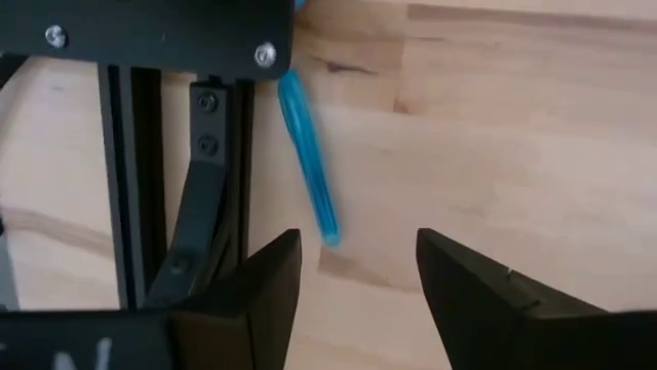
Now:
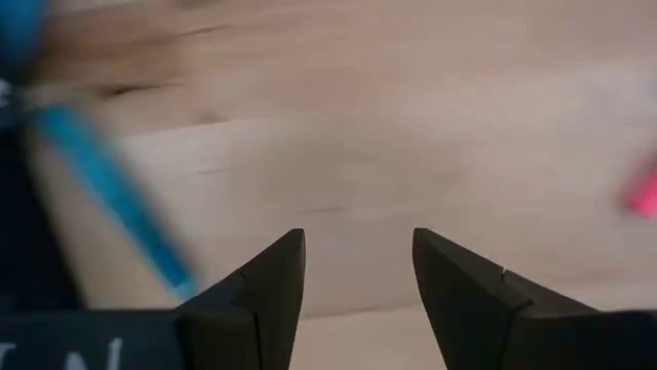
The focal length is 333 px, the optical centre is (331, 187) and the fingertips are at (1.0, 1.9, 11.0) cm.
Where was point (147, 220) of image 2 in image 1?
[321, 174]
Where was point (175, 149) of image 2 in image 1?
[365, 126]
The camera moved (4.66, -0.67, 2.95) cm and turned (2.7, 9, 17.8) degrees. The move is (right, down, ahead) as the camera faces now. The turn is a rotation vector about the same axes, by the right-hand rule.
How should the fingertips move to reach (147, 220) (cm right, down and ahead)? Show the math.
Same point in image 1: (321, 174)
Lens distortion: small
With the camera's turn undone = (321, 174) rotated by (-2.7, -9, -17.8) degrees = (268, 201)
Parallax in x = 268 - 147 = 121 px
Pixels from centre = 268 - 331 = -63 px
Depth = (focal length × move right - pixels from centre × move ahead) / parallax = (333 × 4.66 - (-63) × 2.95) / 121 = (1551.78 - (-185.85)) / 121 = 1737.63 / 121 = 14.4 cm
Right of the camera = (x - centre x) × depth / focal length = (147 - 331) × 14.4 / 333 = -8.0 cm
Down from the camera = (y - centre y) × depth / focal length = (220 - 187) × 14.4 / 333 = 1.4 cm
From the fingertips = (right, down, depth) - fingertips = (-8.0, 1.4, 14.4) - (1.0, 1.9, 11.0) = (-9.0, -0.5, 3.4) cm
Would the fingertips close on that exact spot? no
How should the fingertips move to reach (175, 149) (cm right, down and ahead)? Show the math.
Same point in image 1: (365, 126)
Lens distortion: small
With the camera's turn undone = (365, 126) rotated by (-2.7, -9, -17.8) degrees = (296, 142)
Parallax in x = 296 - 175 = 121 px
Pixels from centre = 296 - 331 = -35 px
Depth = (focal length × move right - pixels from centre × move ahead) / parallax = (333 × 4.66 - (-35) × 2.95) / 121 = (1551.78 - (-103.25)) / 121 = 1655.03 / 121 = 13.7 cm
Right of the camera = (x - centre x) × depth / focal length = (175 - 331) × 13.7 / 333 = -6.4 cm
Down from the camera = (y - centre y) × depth / focal length = (149 - 187) × 13.7 / 333 = -1.6 cm
From the fingertips = (right, down, depth) - fingertips = (-6.4, -1.6, 13.7) - (1.0, 1.9, 11.0) = (-7.4, -3.5, 2.7) cm
Would the fingertips close on that exact spot? no
